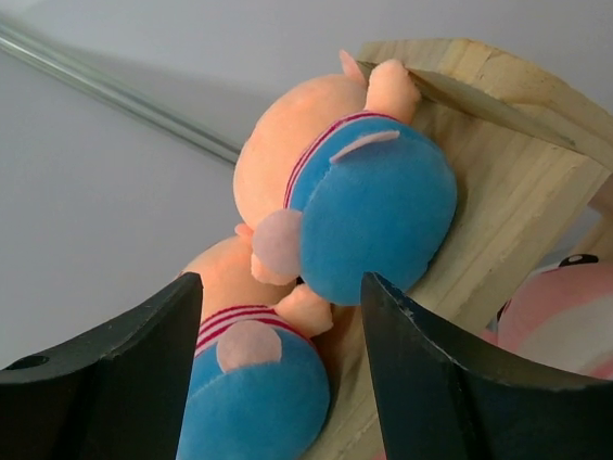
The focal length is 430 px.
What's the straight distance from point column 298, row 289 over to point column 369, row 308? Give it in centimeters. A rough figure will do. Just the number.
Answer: 10
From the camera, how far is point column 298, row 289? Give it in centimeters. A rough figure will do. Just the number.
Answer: 23
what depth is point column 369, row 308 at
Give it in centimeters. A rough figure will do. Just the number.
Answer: 14
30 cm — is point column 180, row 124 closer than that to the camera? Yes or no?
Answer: no
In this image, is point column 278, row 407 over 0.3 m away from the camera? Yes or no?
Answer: no
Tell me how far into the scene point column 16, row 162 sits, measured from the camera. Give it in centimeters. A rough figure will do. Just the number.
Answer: 58
